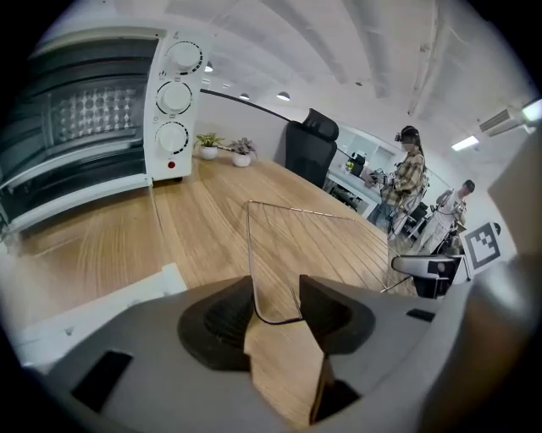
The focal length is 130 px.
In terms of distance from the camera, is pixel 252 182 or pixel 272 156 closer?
pixel 252 182

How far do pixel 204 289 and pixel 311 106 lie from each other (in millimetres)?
6193

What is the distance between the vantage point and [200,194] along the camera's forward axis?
0.712 ft

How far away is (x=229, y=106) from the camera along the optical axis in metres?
0.48

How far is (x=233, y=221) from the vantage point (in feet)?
0.63

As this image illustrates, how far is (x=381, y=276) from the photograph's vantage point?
0.19 meters

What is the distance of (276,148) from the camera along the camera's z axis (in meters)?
0.84

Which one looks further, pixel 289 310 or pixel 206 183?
pixel 206 183

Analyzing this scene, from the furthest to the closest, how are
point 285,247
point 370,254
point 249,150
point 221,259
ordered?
point 249,150
point 370,254
point 285,247
point 221,259

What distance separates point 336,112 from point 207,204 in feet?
18.78

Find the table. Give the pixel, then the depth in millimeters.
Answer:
[195,227], 156 millimeters

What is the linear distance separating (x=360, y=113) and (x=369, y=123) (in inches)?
18.54

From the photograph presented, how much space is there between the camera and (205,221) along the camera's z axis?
0.559ft

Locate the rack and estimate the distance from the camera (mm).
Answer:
(312,254), 186 mm

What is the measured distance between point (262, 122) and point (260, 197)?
62.3 centimetres

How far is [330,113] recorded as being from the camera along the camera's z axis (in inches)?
152.33

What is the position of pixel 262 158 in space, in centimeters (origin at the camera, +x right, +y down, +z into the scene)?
(-5.5, -27.1, 58.4)

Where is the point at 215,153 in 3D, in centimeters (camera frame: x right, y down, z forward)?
(-18.8, -19.7, 36.5)

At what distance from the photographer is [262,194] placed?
0.29m
